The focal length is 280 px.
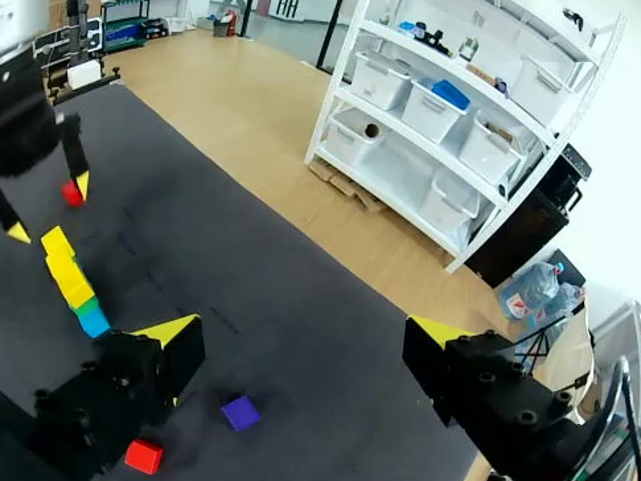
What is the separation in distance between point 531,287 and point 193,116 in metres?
2.457

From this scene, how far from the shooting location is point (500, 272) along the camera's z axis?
4.798 ft

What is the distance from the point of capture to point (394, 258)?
4.789ft

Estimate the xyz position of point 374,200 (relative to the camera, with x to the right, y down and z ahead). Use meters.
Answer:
(0.322, -0.238, 1.629)

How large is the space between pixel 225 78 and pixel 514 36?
2354 millimetres

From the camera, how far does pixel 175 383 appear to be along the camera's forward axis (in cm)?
7.7

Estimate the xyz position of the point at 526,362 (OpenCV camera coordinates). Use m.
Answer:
(1.203, 0.739, 1.188)

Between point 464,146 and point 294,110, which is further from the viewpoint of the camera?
point 294,110

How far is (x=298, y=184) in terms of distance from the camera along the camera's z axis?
1.600 m

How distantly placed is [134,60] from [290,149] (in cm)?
220.8

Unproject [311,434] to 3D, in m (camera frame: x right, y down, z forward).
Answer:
(-0.009, 0.222, 0.263)

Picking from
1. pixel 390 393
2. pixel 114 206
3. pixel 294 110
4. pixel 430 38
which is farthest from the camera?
pixel 294 110

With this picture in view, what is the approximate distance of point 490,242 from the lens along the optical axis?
4.606 ft

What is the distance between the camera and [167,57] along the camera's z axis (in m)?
2.181

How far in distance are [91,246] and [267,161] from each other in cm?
142.7

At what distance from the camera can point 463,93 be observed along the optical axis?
1278mm

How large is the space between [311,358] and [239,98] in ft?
7.326

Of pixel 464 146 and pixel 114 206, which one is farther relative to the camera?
pixel 464 146

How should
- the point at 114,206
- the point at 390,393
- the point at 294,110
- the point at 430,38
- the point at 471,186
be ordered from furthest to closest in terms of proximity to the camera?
the point at 294,110
the point at 471,186
the point at 430,38
the point at 114,206
the point at 390,393

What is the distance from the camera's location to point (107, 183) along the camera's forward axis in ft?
1.220

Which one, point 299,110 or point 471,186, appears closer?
point 471,186

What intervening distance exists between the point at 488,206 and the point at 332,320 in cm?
146.5

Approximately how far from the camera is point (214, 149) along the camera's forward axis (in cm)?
157.1
